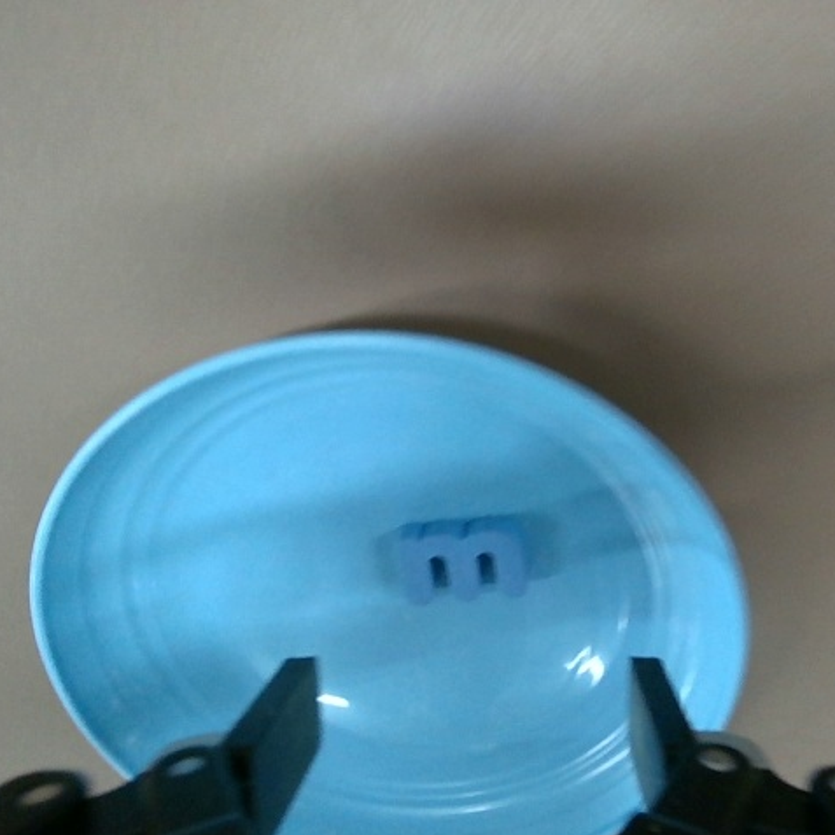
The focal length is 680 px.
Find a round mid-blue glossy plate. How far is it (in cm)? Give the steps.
Pixel: (196, 526)
Edge pixels: (30, 586), (743, 586)
Size in the image = 743 - 30 = 713 px
Actual size ≈ 18.7 cm
Distance = focal length * actual size / size in the image = 680 * 18.7 / 713 = 17.8 cm
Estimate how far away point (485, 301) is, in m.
0.170
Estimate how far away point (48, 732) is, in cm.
23.6
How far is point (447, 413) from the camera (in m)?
0.175
